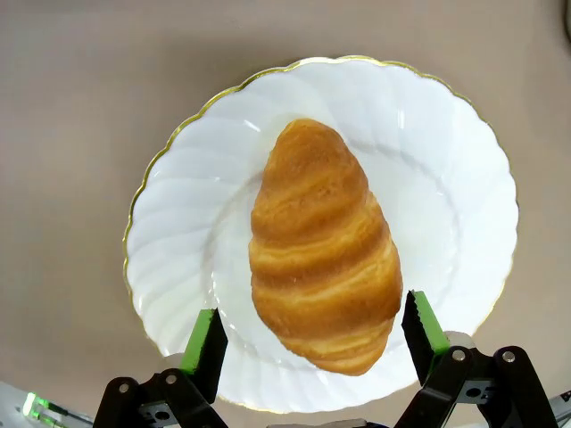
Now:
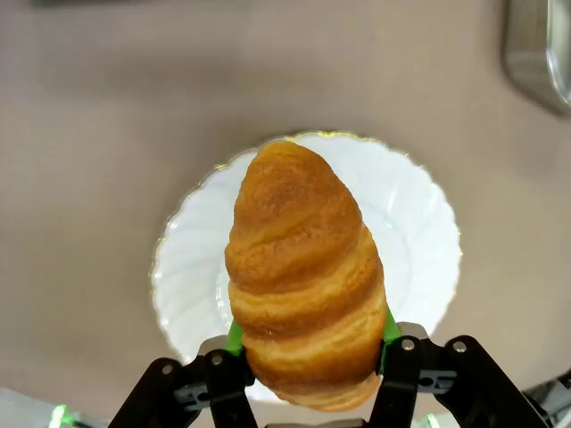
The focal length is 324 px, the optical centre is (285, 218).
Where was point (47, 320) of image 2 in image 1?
[9, 289]
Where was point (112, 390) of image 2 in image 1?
[82, 377]
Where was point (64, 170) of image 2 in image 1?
[32, 97]
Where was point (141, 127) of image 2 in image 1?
[130, 38]
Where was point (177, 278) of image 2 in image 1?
[159, 245]
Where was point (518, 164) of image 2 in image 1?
out of view
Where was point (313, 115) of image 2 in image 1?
[359, 39]
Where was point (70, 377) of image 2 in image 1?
[35, 358]
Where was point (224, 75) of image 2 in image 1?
out of view
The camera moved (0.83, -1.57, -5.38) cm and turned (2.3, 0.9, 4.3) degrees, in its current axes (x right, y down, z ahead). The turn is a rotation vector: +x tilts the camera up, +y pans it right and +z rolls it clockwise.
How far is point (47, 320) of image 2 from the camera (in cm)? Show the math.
In image 1: (9, 289)
Lens distortion: too large to triangulate
Estimated depth ≈ 21.3 cm
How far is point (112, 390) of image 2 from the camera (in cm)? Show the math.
In image 1: (82, 377)
Lens distortion: too large to triangulate
Estimated depth ≈ 25.2 cm
